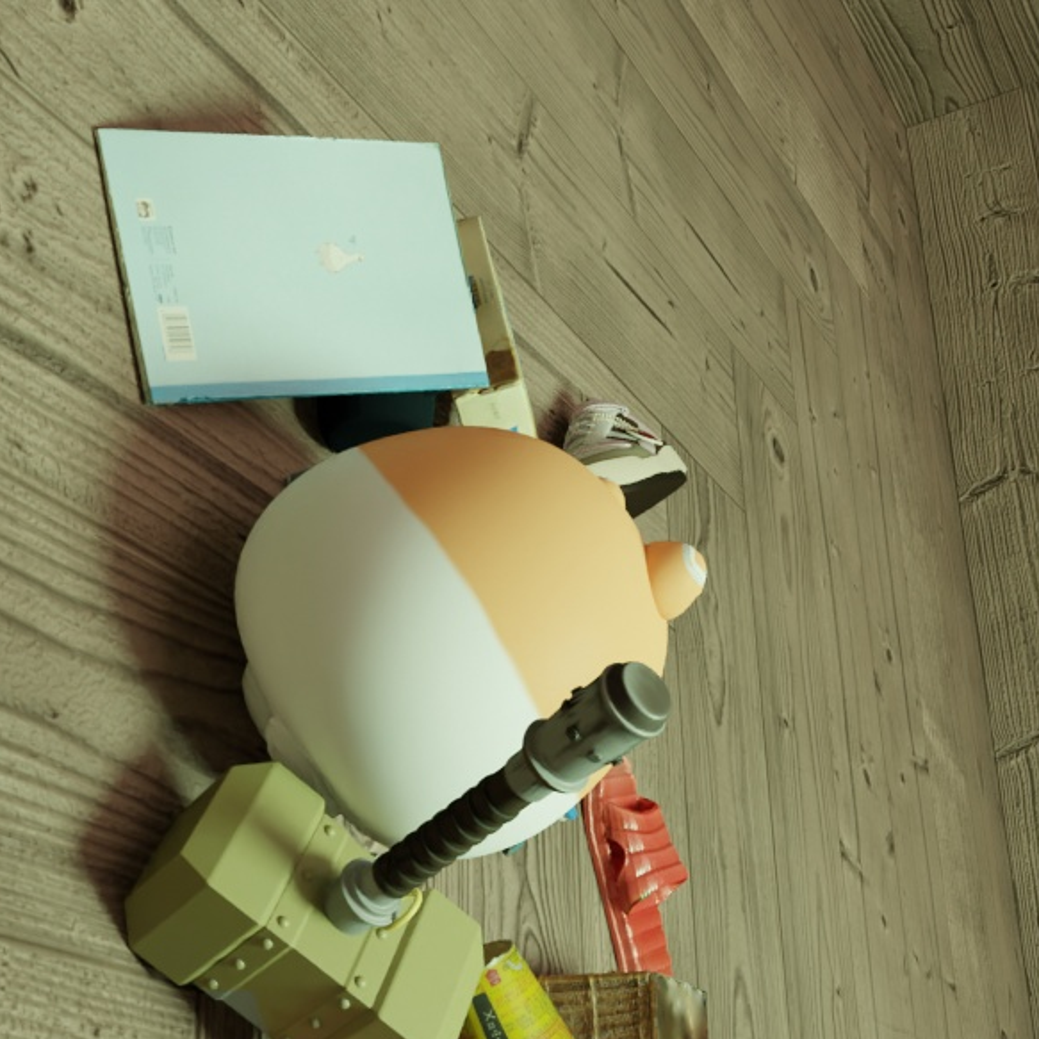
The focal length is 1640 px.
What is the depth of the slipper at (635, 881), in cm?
145.8
